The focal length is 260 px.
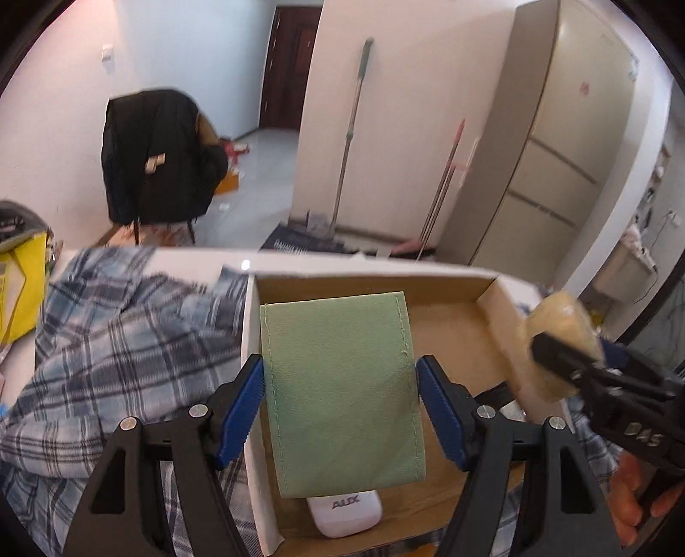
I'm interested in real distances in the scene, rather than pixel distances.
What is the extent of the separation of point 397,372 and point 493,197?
1157 millimetres

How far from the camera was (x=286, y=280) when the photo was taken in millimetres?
195

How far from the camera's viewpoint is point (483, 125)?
41.33 inches

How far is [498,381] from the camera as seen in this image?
0.204 m

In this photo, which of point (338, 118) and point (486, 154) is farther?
point (338, 118)

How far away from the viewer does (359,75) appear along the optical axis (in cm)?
96.0

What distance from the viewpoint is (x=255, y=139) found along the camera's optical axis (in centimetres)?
303.3

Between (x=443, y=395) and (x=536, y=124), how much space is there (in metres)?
1.100

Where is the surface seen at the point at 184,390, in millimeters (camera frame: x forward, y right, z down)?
(153, -112, 72)

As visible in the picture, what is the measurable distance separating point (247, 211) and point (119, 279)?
1.678 meters

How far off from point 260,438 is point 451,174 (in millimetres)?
1245

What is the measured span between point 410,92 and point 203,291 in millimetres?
1344

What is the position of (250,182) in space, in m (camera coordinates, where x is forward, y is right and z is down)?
(2.060, -0.798, -0.930)

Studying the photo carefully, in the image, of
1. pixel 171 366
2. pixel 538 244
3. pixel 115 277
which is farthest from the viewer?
pixel 538 244

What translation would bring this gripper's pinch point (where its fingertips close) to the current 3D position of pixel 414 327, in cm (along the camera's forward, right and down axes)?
(10.0, 6.5, -0.1)

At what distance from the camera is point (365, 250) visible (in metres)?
1.511

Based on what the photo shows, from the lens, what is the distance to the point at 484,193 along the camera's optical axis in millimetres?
1053

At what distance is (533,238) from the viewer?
95.3 cm

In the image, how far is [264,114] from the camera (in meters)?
3.231

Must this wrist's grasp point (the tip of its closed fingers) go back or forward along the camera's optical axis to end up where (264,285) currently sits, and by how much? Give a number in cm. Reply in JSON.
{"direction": "forward", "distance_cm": 6.3}

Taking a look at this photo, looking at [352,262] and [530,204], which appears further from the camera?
[530,204]

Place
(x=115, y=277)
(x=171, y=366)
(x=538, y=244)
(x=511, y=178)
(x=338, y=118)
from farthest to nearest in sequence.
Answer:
1. (x=338, y=118)
2. (x=538, y=244)
3. (x=511, y=178)
4. (x=115, y=277)
5. (x=171, y=366)

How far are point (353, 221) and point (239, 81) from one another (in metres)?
2.601

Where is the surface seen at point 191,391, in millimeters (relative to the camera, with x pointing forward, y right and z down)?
(154, -107, 72)

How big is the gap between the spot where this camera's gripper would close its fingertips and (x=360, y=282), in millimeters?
92

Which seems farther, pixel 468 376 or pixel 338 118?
pixel 338 118

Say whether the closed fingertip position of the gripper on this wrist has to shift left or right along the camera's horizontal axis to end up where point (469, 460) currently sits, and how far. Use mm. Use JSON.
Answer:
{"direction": "right", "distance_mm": 37}
